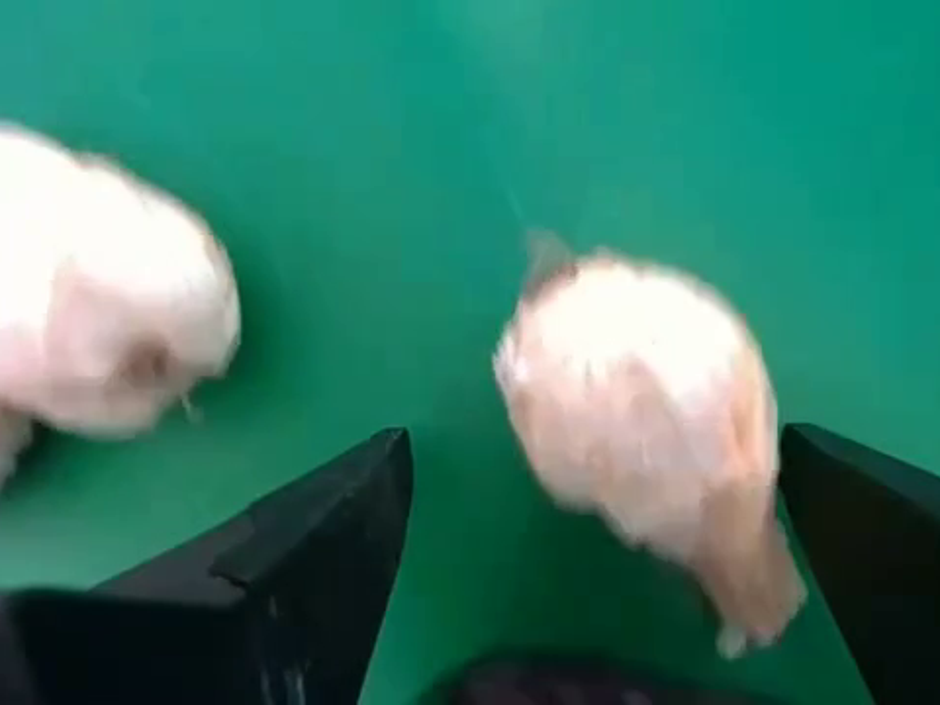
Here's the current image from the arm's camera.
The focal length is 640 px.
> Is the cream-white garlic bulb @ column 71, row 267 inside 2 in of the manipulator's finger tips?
no
